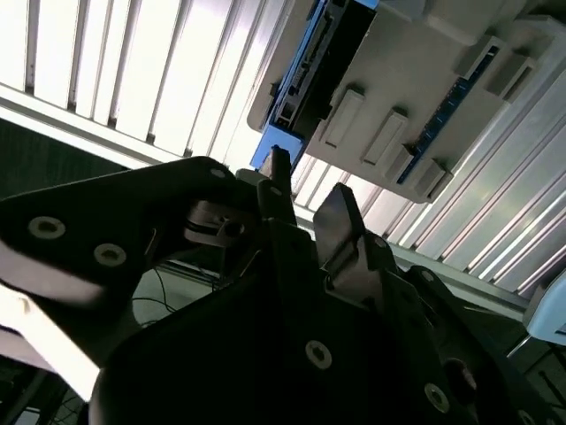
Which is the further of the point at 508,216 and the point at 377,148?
the point at 508,216

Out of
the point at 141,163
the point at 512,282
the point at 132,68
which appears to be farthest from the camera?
the point at 512,282

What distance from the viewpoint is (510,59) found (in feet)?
0.949

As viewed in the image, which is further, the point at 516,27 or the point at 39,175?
the point at 39,175

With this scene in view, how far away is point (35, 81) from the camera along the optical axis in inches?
12.95

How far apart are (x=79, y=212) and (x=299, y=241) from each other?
5.2 cm

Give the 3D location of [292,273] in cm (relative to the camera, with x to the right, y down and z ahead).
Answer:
(0.2, 1.5, 8.2)

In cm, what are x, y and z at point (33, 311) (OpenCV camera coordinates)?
(-4.6, 1.9, 6.4)

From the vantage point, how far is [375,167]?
1.138ft

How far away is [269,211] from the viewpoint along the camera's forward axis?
10.6 cm

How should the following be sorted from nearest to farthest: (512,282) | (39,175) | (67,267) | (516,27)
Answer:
(67,267)
(516,27)
(512,282)
(39,175)

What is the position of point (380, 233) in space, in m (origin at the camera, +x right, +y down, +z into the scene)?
(0.114, 0.026, 0.402)

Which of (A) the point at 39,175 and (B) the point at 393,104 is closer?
(B) the point at 393,104

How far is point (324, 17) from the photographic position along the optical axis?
0.160m

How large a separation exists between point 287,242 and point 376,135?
0.266 meters

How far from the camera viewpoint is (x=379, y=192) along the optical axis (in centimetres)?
37.5

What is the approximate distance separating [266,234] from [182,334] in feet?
0.115

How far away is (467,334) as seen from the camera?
0.099m

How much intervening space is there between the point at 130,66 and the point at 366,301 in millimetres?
316

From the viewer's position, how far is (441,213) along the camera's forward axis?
0.385 m

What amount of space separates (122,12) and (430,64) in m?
0.268

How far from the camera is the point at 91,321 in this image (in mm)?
66

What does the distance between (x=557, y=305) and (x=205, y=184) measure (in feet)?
1.515
